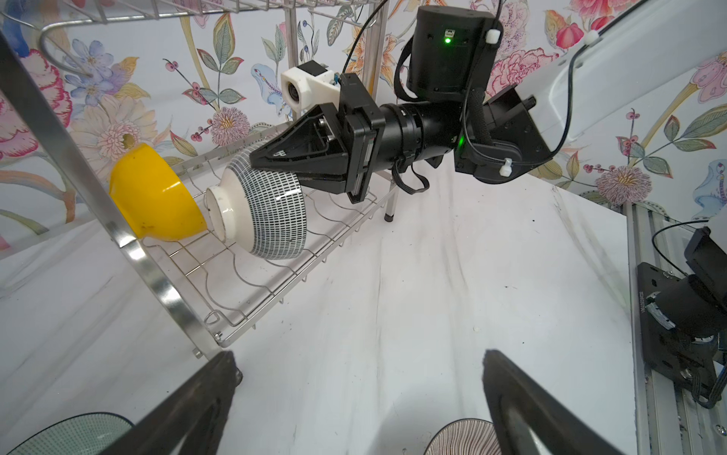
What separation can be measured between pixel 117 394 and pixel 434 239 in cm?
43.2

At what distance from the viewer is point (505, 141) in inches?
9.34

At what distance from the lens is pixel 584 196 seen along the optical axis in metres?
0.627

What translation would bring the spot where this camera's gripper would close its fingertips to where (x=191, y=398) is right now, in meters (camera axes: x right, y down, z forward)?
(-0.046, -0.005, -0.023)

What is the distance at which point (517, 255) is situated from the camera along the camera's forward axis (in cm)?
43.0

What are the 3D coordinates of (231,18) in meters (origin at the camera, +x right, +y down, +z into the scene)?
(-0.238, -0.349, 0.471)

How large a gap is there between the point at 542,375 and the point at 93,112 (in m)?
0.698

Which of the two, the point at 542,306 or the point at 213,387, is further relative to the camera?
the point at 542,306

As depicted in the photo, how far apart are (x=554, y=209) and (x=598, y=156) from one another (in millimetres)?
186

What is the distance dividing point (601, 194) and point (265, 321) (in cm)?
77.2

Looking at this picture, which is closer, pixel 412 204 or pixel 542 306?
pixel 542 306

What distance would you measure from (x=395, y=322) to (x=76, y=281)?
40.8cm

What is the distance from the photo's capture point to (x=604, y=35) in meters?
0.198

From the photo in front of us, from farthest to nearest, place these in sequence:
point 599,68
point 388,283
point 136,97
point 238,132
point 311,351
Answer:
point 238,132, point 136,97, point 388,283, point 311,351, point 599,68

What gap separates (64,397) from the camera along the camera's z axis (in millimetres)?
245

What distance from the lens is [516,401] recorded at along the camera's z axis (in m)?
0.076

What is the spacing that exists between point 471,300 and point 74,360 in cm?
46.8

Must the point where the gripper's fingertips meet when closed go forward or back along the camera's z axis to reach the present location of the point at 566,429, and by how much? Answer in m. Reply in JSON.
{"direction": "back", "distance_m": 0.034}

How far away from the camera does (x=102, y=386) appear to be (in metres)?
0.253

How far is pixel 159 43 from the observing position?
0.407 m

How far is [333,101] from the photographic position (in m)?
0.260

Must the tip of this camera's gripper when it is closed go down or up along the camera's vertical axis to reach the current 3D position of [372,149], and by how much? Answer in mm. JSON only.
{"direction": "up", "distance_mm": 107}

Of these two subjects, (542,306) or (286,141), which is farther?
(542,306)

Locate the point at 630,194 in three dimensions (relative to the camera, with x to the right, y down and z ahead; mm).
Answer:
(613, -56, 575)

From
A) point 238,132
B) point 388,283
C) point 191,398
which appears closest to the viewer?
point 191,398

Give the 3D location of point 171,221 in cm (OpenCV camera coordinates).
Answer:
(-20.0, 0.1, 27.1)

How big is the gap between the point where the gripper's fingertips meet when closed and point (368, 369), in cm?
22.3
